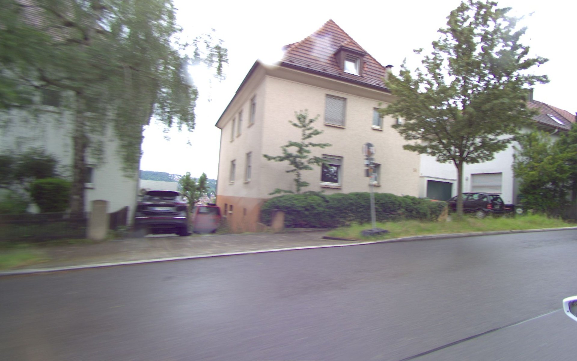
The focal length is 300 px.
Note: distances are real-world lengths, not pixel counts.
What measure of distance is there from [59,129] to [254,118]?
27.8ft

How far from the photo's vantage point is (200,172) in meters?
29.6

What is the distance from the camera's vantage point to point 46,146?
12569mm

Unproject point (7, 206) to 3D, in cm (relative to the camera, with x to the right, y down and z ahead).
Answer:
(-884, 72, 922)

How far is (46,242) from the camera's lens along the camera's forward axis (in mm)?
8187

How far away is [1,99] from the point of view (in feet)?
17.2

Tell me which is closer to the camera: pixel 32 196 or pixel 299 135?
pixel 32 196

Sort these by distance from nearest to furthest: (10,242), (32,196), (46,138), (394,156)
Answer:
(10,242) < (32,196) < (46,138) < (394,156)

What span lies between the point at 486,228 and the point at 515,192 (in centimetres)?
1225

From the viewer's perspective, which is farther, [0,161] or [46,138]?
[46,138]

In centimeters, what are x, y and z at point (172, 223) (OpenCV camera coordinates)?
(-395, 133, 993)

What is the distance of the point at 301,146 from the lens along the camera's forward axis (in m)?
12.5

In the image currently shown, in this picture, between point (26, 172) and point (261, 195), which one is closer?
point (26, 172)

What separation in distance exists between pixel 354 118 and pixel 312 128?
102 inches

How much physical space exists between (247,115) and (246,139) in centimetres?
144

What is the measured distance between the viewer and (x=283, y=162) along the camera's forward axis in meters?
14.2

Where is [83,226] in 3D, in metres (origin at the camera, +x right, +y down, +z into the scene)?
(-6.43, 1.31, 9.17)

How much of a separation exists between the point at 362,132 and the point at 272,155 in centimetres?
530

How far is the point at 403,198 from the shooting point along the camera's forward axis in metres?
14.3

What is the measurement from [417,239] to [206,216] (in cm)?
1496

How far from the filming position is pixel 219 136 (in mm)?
26096

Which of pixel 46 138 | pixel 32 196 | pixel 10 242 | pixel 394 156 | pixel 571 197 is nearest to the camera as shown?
pixel 10 242

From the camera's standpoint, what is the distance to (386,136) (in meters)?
16.5
